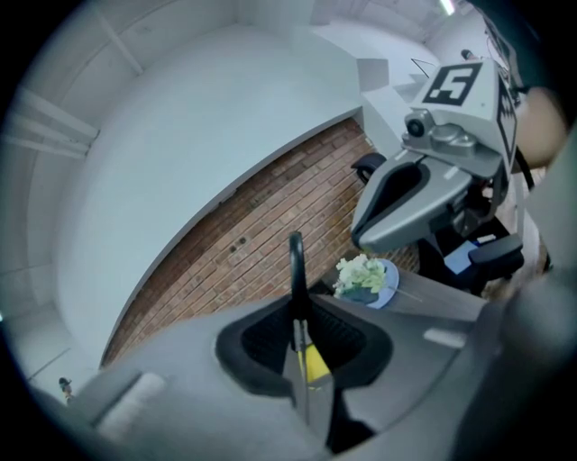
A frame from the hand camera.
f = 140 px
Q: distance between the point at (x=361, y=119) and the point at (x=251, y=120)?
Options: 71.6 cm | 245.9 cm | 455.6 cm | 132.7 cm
71.6 cm
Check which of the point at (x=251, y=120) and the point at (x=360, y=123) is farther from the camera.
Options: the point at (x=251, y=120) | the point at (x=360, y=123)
the point at (x=360, y=123)
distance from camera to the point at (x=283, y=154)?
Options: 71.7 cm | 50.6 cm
71.7 cm
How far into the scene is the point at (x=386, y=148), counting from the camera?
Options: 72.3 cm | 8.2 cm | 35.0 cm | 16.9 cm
72.3 cm
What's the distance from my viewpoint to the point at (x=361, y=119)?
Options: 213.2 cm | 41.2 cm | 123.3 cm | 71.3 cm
71.3 cm
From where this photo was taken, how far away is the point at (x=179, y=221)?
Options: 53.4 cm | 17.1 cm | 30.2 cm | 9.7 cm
53.4 cm
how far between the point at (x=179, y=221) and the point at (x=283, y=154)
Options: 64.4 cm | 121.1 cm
64.4 cm
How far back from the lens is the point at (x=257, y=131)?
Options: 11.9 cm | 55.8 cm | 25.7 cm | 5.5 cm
55.8 cm
